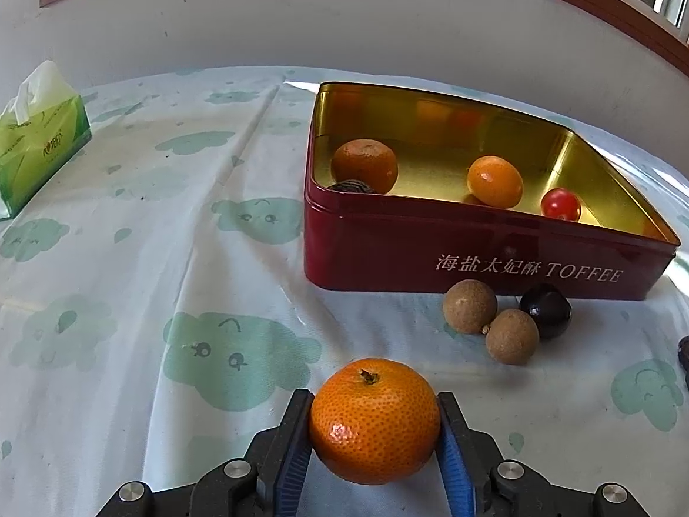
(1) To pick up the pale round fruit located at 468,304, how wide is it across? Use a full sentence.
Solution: In reality, the pale round fruit located at 468,304 is 0.022 meters wide.
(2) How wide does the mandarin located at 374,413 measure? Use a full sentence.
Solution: In reality, the mandarin located at 374,413 is 0.037 meters wide.
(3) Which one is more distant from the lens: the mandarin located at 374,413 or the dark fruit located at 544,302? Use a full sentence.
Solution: Between the dark fruit located at 544,302 and the mandarin located at 374,413, the one that lies farther from the camera is the dark fruit.
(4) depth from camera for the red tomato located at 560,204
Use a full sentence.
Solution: Along the camera's viewing axis, the red tomato located at 560,204 is 0.218 meters out.
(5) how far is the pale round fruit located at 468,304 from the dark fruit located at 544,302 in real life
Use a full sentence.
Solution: The real-world distance between the dark fruit located at 544,302 and the pale round fruit located at 468,304 is approximately 0.040 meters.
